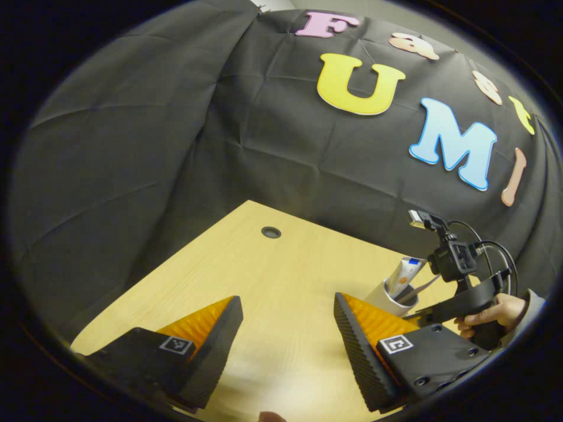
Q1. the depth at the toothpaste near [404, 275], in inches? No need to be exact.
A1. 10 in

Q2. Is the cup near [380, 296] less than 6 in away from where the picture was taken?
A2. no

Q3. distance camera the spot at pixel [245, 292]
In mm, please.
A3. 353 mm

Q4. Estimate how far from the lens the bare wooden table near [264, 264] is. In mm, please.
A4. 449 mm

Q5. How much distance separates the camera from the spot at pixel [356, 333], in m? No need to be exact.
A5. 0.08 m

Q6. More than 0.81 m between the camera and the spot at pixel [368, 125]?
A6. no

